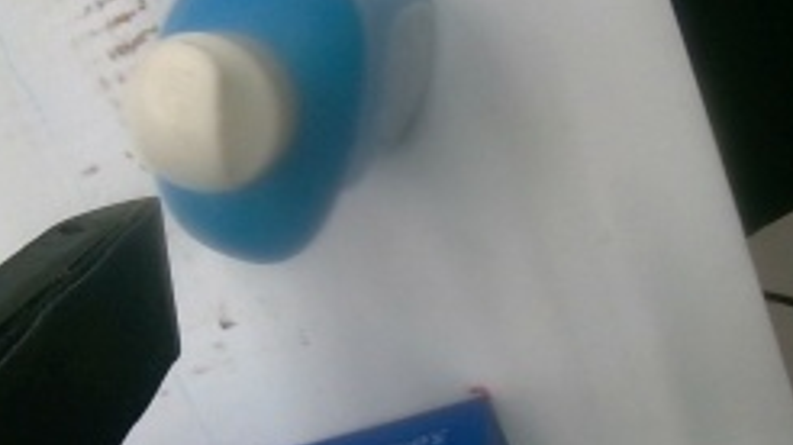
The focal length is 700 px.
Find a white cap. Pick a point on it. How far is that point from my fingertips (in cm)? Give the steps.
Where the fingertips would meet: at (501, 217), depth ≈ 11.4 cm
White cap: at (207, 98), depth ≈ 13.1 cm
Ahead = object depth − fingertip depth = 13.1 − 11.4 = 1.7 cm
Right of the fingertips ≈ -5.3 cm
Down from the fingertips ≈ -2.1 cm
Distance = √(ahead² + right² + down²) = √(1.7² + (-5.3)² + (-2.1)²) = 5.9 cm
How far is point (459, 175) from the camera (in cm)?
33.2
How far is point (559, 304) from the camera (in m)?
0.342
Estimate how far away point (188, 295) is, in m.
0.361
